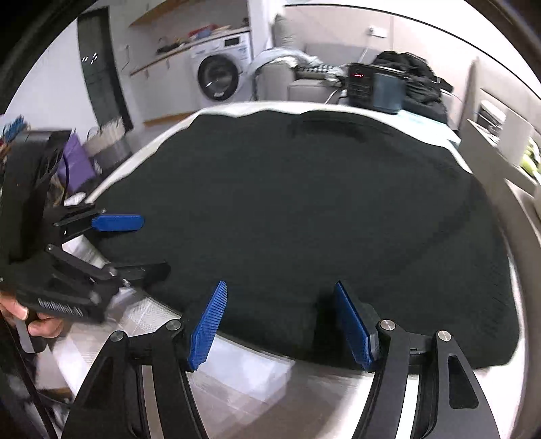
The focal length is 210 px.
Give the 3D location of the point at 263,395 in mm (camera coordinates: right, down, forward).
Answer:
(-8, 90, 89)

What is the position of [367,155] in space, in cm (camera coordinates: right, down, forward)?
(11.8, -10.3, 23.9)

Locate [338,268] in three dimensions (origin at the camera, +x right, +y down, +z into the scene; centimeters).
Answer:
(4.1, 2.3, 13.4)

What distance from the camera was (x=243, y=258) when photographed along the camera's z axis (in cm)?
14.5

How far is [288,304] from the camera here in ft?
0.400

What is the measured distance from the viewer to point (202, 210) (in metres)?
0.182

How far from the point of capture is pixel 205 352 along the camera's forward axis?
0.067 metres

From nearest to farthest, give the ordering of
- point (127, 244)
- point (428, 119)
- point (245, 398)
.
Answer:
point (245, 398) < point (127, 244) < point (428, 119)

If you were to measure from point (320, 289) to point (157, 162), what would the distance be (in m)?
0.297

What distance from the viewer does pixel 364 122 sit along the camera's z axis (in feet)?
0.939

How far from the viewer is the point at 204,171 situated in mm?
229

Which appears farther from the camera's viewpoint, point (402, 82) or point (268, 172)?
point (402, 82)

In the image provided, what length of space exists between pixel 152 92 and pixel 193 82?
81.0cm

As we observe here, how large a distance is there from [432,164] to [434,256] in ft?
0.549

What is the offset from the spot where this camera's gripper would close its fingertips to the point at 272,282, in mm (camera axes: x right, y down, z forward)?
(-5, -5, 3)

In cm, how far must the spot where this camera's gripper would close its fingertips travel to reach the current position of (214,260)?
5.4

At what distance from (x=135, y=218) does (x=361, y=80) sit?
0.895 metres

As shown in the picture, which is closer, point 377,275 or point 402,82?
point 377,275

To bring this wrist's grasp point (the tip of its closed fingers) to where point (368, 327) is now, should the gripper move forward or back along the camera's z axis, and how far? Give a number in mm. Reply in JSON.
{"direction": "back", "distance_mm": 61}

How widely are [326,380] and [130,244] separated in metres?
0.197

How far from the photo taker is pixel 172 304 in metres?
0.130

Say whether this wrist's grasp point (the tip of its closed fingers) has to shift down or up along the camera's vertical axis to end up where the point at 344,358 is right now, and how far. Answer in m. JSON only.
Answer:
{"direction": "down", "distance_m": 0.035}

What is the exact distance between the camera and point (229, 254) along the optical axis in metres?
0.149

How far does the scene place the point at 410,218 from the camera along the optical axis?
0.518 ft

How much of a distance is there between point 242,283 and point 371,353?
0.094 metres

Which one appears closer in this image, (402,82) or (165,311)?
(165,311)

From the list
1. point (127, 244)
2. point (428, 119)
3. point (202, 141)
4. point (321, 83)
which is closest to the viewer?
point (127, 244)
